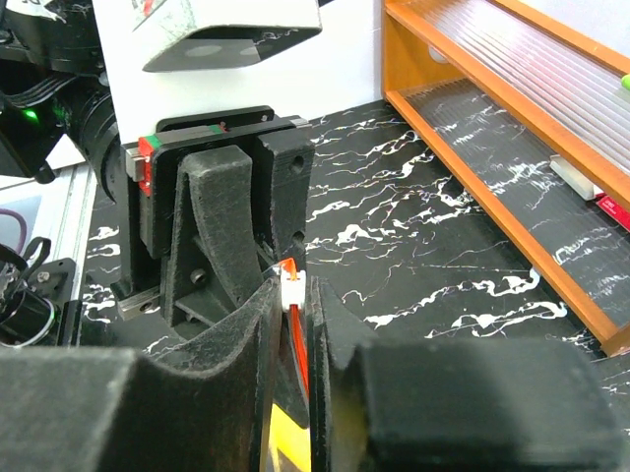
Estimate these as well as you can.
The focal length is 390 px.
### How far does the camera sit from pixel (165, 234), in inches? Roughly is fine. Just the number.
6

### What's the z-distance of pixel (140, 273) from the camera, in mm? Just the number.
168

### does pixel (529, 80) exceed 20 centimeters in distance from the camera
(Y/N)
Y

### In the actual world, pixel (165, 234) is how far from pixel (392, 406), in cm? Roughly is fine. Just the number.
13

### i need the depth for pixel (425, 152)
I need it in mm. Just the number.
574

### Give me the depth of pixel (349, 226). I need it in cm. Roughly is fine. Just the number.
51

